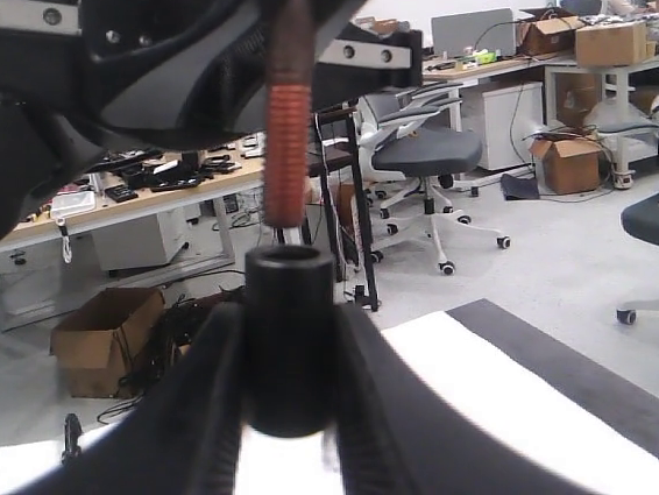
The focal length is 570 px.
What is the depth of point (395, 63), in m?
0.202
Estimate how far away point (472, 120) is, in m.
3.632
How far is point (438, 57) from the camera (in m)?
3.963
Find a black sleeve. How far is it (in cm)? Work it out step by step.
Pixel: (290, 343)
Edges: (289, 245), (289, 437)
Apparent span = 437 - 245 = 192 px
Physical span ~ 3.5 cm
Depth = focal length * physical span / apparent span = 570 * 3.5 / 192 = 10.4 cm
